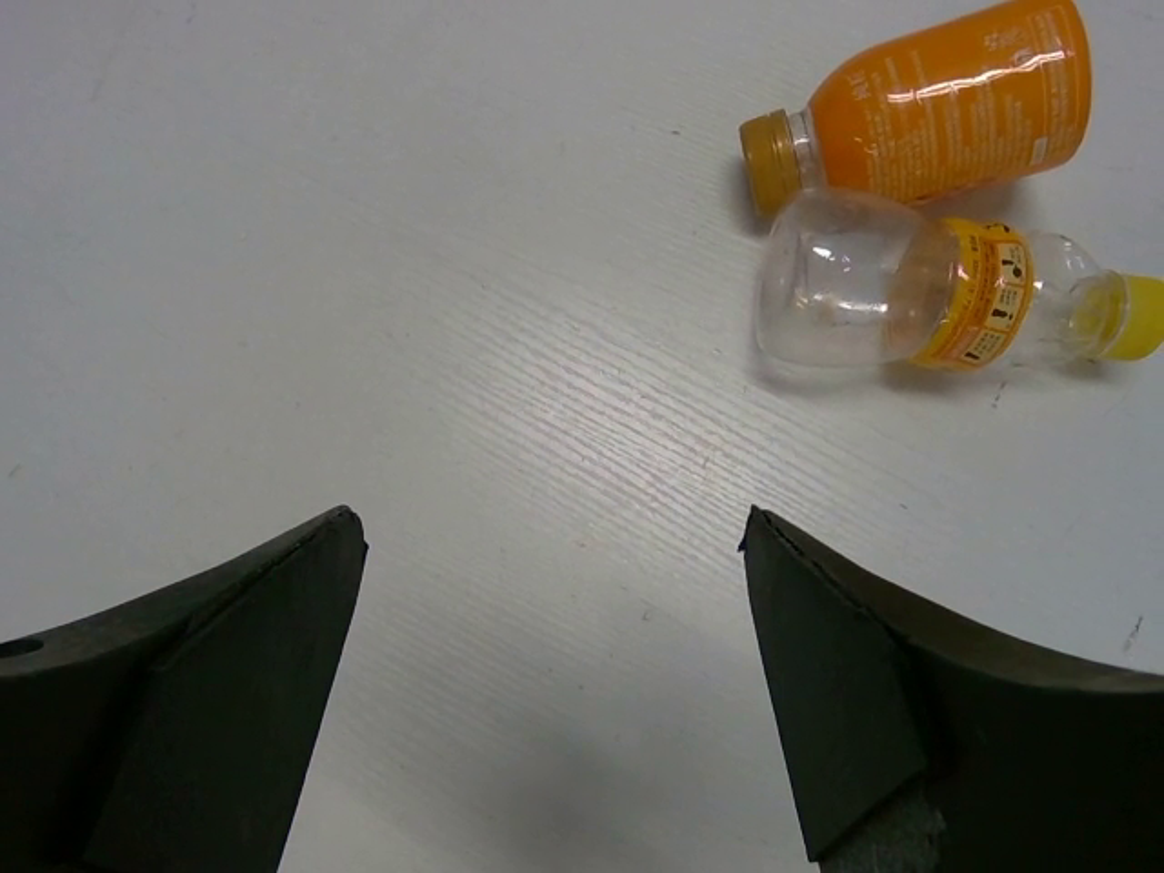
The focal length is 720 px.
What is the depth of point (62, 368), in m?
0.332
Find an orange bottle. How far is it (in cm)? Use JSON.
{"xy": [972, 100], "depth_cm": 24.6}
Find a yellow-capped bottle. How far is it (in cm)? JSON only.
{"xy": [866, 282], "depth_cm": 25.0}
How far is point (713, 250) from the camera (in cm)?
31.2
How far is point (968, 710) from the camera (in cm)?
6.4
